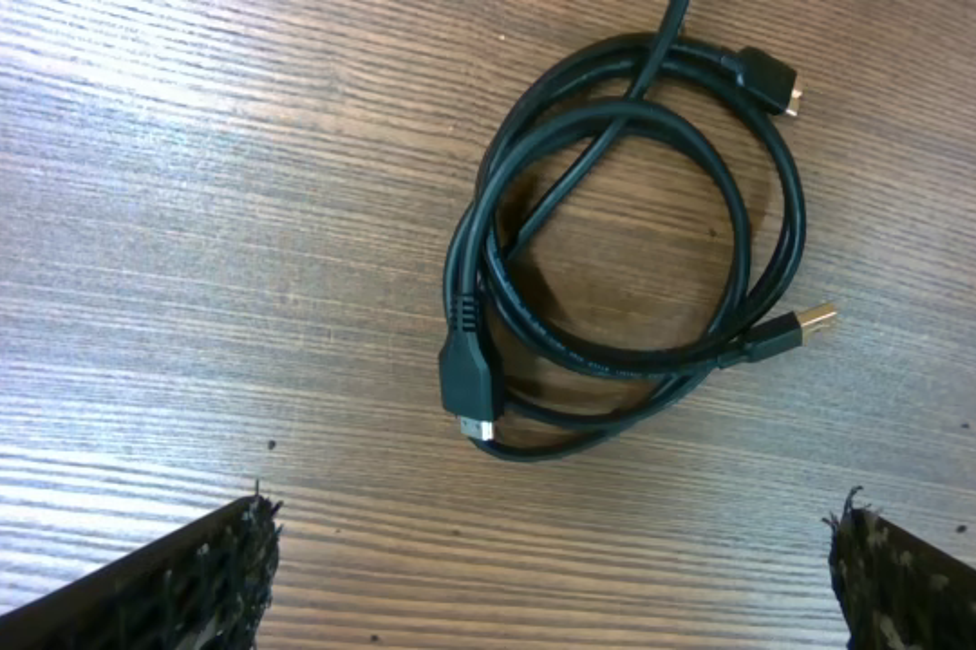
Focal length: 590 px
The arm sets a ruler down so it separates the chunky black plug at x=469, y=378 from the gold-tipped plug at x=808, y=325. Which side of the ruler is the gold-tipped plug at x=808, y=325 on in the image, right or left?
Right
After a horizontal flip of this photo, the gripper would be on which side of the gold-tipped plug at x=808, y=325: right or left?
Right
